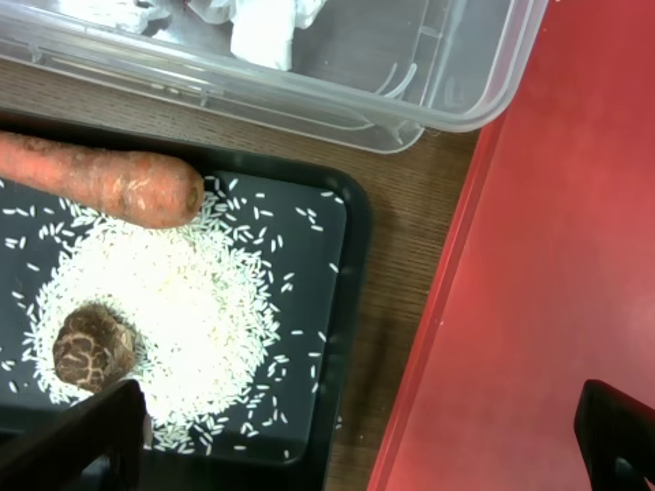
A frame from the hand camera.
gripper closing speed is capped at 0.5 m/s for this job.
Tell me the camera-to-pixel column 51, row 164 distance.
Measured from the camera, pixel column 51, row 164 is 21.7 cm away.
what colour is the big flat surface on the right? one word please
red
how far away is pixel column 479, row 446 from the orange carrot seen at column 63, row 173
The Euclidean distance from the orange carrot seen at column 63, row 173 to pixel column 479, row 446 measures 27.1 cm.
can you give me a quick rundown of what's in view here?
there's a dark tray on a wooden surface holding a pile of white rice, a carrot and a brown, cracked-looking mushroom. above it is a clear plastic container with some white items inside, and a big red surface fills the right side. black gripper fingers poke in at the bottom edge.
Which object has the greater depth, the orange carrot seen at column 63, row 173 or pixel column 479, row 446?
In terms of distance to the camera, between the orange carrot seen at column 63, row 173 and pixel column 479, row 446 the larger belongs to pixel column 479, row 446.
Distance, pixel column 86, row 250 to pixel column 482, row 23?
Going straight from pixel column 86, row 250 to pixel column 482, row 23 covers 24.4 cm.
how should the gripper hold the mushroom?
gently, so it doesn't get squashed
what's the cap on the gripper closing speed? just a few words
0.5 m/s
